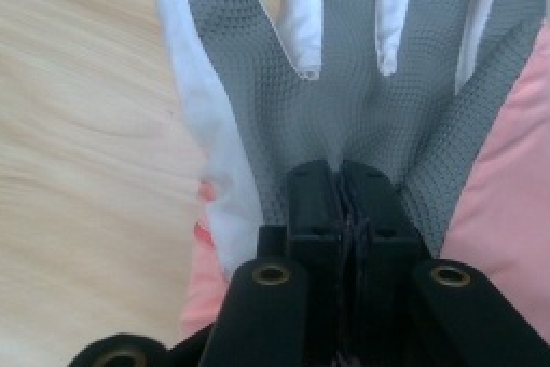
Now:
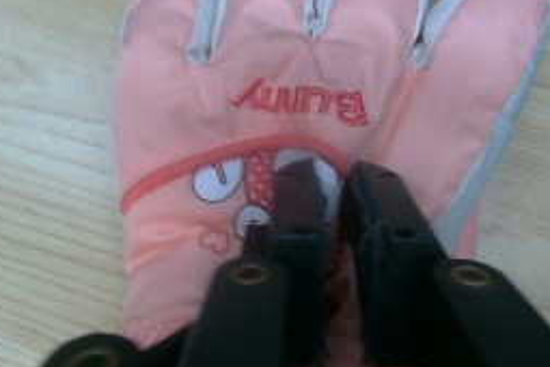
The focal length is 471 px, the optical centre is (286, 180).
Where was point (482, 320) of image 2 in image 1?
on the gripper
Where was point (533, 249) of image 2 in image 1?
out of view
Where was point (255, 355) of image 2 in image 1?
on the gripper
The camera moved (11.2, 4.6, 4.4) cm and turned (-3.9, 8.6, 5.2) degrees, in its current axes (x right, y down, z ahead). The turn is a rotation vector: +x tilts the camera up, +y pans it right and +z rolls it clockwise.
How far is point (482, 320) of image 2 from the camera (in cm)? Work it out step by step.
Match in image 1: it moves with the camera, so can't triangulate
Depth by eye ≈ 6.1 cm
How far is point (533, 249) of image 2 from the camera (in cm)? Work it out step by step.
Match in image 1: out of view, so can't triangulate
Depth by eye ≈ 13.8 cm
